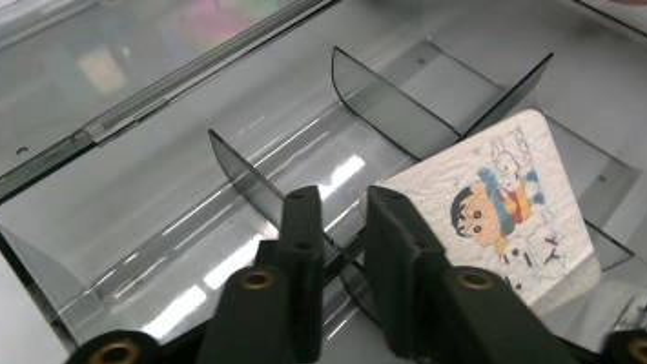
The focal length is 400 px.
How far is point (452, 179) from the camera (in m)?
0.10
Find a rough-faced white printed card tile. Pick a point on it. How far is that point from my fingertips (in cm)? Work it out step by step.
Where the fingertips would meet: pixel (350, 225), depth ≈ 11.2 cm
Rough-faced white printed card tile: pixel (487, 192), depth ≈ 10.1 cm
Forward = object depth − fingertip depth = 10.1 − 11.2 = -1.1 cm
Right of the fingertips ≈ 3.4 cm
Down from the fingertips ≈ -0.9 cm
Distance = √(forward² + right² + down²) = √((-1.1)² + 3.4² + (-0.9)²) = 3.7 cm
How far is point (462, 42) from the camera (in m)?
0.19
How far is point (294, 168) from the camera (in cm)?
15.3
